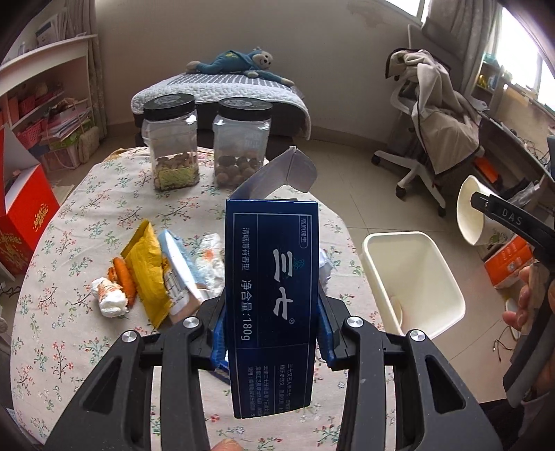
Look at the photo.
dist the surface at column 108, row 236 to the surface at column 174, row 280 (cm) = 17.9
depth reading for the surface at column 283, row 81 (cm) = 63.8
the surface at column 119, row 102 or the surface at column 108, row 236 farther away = surface at column 119, row 102
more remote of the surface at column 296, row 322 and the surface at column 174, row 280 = surface at column 174, row 280
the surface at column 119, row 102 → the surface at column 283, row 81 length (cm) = 102.6
